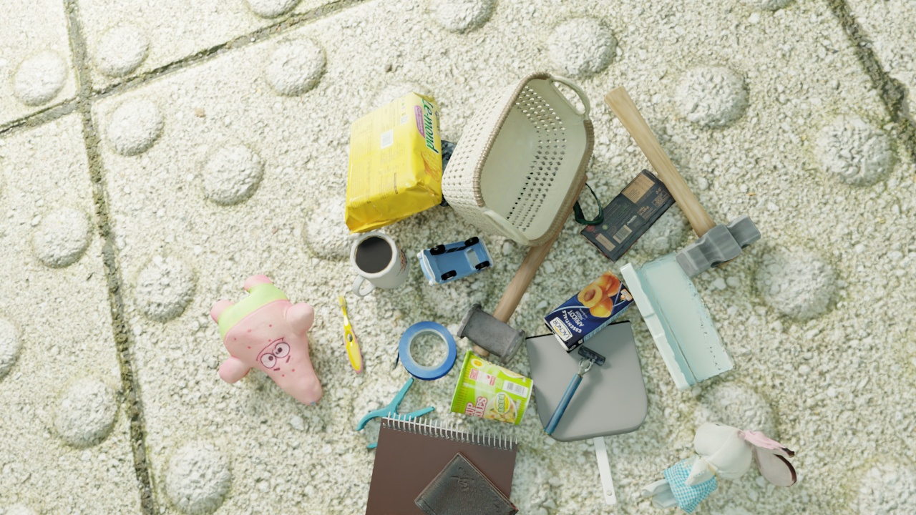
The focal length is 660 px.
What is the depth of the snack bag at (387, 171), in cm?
105.4
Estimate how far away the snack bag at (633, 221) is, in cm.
104.6
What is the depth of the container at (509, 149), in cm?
99.2
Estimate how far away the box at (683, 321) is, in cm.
97.4
